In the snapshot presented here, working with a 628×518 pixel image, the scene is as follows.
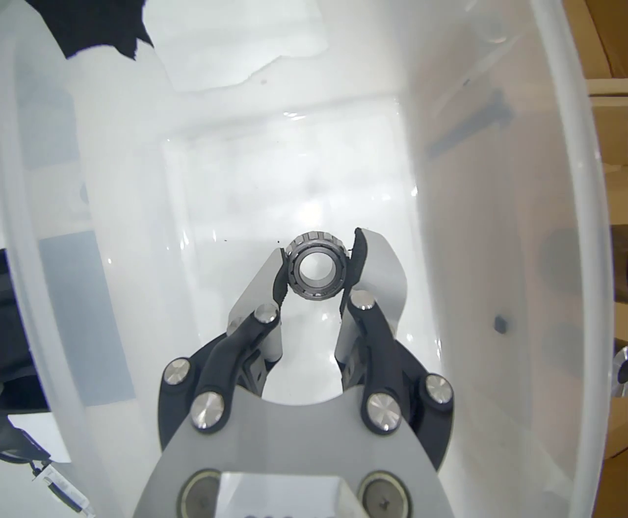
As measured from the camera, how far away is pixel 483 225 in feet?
0.388

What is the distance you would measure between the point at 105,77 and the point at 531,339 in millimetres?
225

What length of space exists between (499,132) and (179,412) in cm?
15.8

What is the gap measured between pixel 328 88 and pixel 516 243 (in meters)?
0.134

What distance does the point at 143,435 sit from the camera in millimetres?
163

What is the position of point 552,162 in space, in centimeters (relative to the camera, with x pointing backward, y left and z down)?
(-7.9, -9.0, -3.2)

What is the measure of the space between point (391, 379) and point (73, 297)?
212 millimetres

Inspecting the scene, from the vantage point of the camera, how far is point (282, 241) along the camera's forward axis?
162 millimetres

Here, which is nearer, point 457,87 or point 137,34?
point 137,34

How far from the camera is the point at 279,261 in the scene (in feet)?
0.374

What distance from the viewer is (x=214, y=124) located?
156mm

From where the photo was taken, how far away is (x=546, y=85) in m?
0.074

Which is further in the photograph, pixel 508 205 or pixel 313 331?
pixel 313 331

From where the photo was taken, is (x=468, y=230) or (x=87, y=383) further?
(x=87, y=383)

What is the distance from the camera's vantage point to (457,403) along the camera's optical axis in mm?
166

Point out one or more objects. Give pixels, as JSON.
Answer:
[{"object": "clear bin", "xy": [496, 236]}]

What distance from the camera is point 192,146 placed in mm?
157

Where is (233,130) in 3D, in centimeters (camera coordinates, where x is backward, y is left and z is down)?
(-15.7, 5.0, -8.1)
